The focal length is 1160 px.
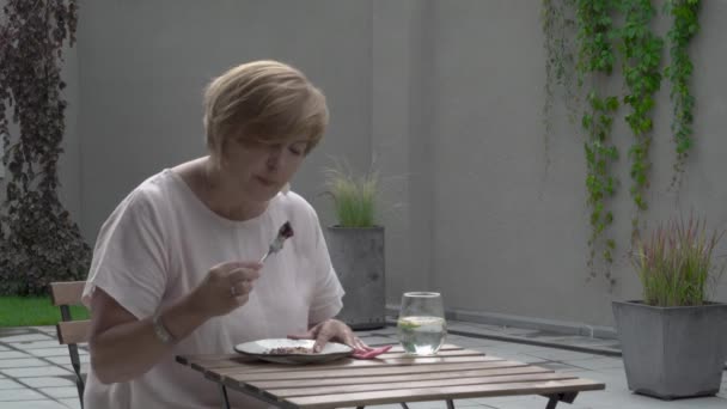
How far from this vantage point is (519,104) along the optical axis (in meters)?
7.30

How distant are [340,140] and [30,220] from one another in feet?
8.50

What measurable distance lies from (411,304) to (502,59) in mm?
5398

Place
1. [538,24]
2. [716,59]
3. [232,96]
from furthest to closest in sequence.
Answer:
[538,24] → [716,59] → [232,96]

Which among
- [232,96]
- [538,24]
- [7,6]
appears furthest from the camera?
[7,6]

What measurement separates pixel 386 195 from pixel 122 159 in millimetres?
2882

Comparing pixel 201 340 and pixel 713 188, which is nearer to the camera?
pixel 201 340

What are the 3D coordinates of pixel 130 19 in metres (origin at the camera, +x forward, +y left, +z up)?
(9.83, 1.97, 1.57)

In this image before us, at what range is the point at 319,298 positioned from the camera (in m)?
2.43

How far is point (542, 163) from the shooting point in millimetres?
7152

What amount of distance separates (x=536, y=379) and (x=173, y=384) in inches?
26.8

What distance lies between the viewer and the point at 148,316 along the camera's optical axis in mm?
2051

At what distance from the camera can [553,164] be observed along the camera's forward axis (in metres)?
7.07

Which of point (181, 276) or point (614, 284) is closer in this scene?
point (181, 276)

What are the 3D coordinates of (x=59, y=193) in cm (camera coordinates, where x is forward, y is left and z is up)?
(994, 261, 10)

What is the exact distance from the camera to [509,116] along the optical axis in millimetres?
7375

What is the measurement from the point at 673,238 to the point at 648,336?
49cm

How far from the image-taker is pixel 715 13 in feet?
19.9

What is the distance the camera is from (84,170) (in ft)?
32.8

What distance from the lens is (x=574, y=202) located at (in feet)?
22.8

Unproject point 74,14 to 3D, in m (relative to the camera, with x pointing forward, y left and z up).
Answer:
(9.28, 2.32, 1.52)

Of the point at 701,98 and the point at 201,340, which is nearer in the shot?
the point at 201,340

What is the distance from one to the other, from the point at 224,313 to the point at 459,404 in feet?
9.73
